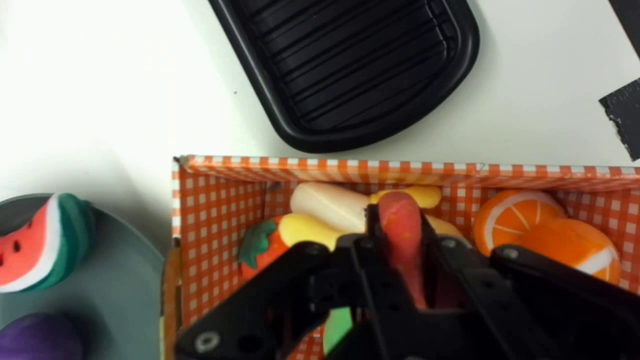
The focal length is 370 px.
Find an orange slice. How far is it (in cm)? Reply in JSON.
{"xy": [518, 209], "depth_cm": 22.8}
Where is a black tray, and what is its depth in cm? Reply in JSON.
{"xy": [356, 63], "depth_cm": 28.1}
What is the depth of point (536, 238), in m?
0.208
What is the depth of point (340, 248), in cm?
13.0
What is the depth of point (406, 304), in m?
0.091
